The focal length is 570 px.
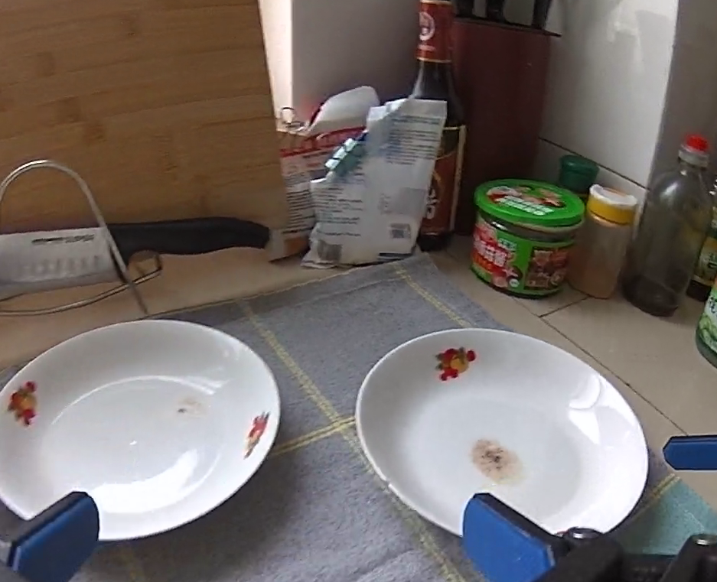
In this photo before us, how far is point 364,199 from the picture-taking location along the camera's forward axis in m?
0.498

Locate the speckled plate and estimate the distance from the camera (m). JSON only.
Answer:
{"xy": [503, 431], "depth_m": 0.337}

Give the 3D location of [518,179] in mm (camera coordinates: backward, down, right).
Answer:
(-543, -111, 158)

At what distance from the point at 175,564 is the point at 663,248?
47.1cm

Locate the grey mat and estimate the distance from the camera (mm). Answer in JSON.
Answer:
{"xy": [327, 561], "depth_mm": 265}

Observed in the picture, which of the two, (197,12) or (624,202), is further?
(624,202)

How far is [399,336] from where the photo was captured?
434 mm

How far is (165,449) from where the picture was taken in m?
0.319

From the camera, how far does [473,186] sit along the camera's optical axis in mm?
564

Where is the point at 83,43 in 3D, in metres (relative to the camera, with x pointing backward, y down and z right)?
(-0.365, -0.192, -0.196)

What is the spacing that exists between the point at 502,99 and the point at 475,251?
0.157m

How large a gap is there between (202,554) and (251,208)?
28.1 cm

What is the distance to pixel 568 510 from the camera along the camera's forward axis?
28.4 centimetres

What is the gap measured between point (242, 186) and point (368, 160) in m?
0.113

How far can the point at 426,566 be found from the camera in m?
0.267

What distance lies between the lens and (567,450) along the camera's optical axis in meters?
0.324

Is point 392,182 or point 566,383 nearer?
point 566,383

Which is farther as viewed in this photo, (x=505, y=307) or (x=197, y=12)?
(x=505, y=307)

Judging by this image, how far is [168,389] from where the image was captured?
359mm

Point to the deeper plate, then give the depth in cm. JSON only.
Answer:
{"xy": [131, 424], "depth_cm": 33.5}
